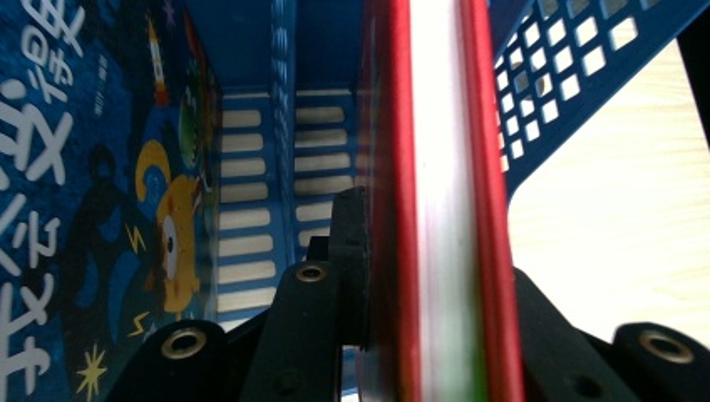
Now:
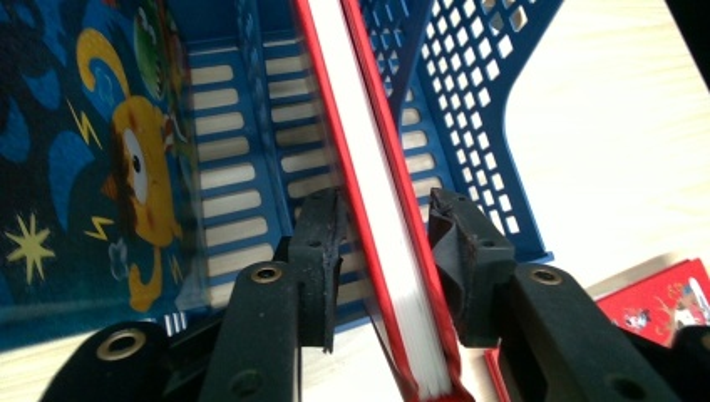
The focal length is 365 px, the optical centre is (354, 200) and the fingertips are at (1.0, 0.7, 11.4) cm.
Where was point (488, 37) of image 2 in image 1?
[517, 116]
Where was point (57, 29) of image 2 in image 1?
[124, 163]
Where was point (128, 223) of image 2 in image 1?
[159, 305]
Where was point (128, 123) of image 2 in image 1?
[167, 210]
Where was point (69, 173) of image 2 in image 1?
[121, 290]
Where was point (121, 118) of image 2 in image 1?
[162, 209]
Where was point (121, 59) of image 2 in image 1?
[167, 152]
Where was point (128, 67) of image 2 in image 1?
[171, 155]
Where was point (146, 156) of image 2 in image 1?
[178, 231]
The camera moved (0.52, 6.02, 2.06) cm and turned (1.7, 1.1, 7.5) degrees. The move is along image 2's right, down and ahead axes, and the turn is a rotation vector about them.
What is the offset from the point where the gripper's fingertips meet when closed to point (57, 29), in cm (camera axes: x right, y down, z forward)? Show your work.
In image 1: (124, 163)
Lens distortion: small
Corrected for the turn = (124, 163) rotated by (-1.7, -1.1, -7.5) degrees = (112, 205)
Shift in y = 205 - 29 = 176 px
Pixels from centre = 205 - 200 = 5 px
Depth = (focal length * move down - pixels from centre * move ahead) / shift = (365 * 6.02 - 5 * 2.06) / 176 = (2197.3 - 10.3) / 176 = 2187 / 176 = 12.4 cm
Right of the camera = (x - centre x) * depth / focal length = (57 - 354) * 12.4 / 365 = -10.1 cm
Down from the camera = (y - centre y) * depth / focal length = (29 - 200) * 12.4 / 365 = -5.8 cm
Offset = (right, down, depth) - fingertips = (-10.1, -5.8, 12.4) - (1.0, 0.7, 11.4) = (-11.1, -6.5, 1.0) cm
Would closing now pinch that exact spot? no
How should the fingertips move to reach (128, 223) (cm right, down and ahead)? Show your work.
In image 1: (159, 305)
Lens distortion: small
Corrected for the turn = (159, 305) rotated by (-1.7, -1.1, -7.5) degrees = (164, 344)
Shift in y = 344 - 223 = 121 px
Pixels from centre = 344 - 200 = 144 px
Depth = (focal length * move down - pixels from centre * move ahead) / shift = (365 * 6.02 - 144 * 2.06) / 121 = (2197.3 - 296.64) / 121 = 1900.66 / 121 = 15.7 cm
Right of the camera = (x - centre x) * depth / focal length = (128 - 354) * 15.7 / 365 = -9.7 cm
Down from the camera = (y - centre y) * depth / focal length = (223 - 200) * 15.7 / 365 = 1.0 cm
Offset = (right, down, depth) - fingertips = (-9.7, 1.0, 15.7) - (1.0, 0.7, 11.4) = (-10.7, 0.3, 4.3) cm
Would closing now pinch that exact spot? no
